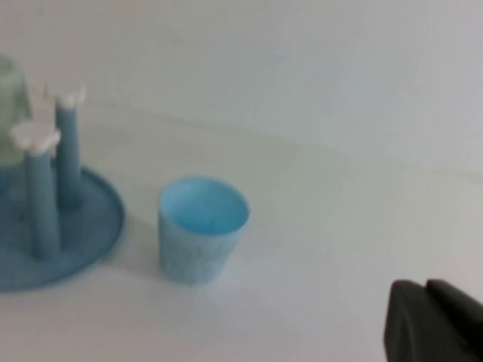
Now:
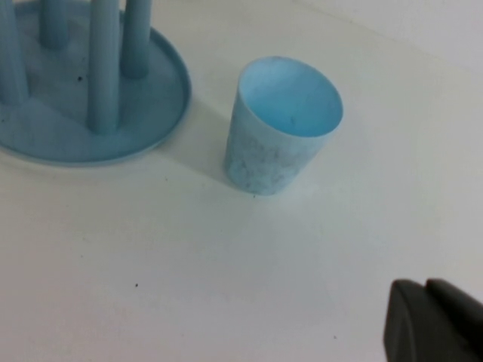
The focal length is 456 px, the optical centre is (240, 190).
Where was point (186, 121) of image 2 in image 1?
[122, 237]
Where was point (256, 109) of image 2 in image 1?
[180, 218]
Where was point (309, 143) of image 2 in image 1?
[223, 239]
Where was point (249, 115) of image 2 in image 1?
[171, 224]
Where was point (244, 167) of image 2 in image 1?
[175, 268]
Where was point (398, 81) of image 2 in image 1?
[299, 174]
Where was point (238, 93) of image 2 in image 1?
[159, 211]
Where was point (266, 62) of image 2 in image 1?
[180, 181]
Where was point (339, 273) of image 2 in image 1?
[272, 346]
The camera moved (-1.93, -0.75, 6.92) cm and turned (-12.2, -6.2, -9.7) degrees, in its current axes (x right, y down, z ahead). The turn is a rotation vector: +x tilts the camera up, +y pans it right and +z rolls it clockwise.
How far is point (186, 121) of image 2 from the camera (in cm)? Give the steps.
Same point in image 1: (122, 237)
Lens distortion: small
With the camera's turn undone = (122, 237) rotated by (12.2, 6.2, 9.7) degrees = (175, 124)
Shift in x = 175 - 186 = -11 px
Pixels from centre = 175 - 240 = -65 px
Depth = (focal length * move right - pixels from centre * move ahead) / shift = (456 * (-1.93) - (-65) * 6.92) / (-11) = (-880.08 - (-449.8)) / (-11) = -430.28 / (-11) = 39.1 cm
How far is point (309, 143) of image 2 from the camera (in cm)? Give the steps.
Same point in image 1: (223, 239)
Lens distortion: small
With the camera's turn undone = (223, 239) rotated by (12.2, 6.2, 9.7) degrees = (273, 143)
Shift in x = 273 - 309 = -36 px
Pixels from centre = 273 - 240 = 33 px
Depth = (focal length * move right - pixels from centre * move ahead) / shift = (456 * (-1.93) - 33 * 6.92) / (-36) = (-880.08 - 228.36) / (-36) = -1108.44 / (-36) = 30.8 cm
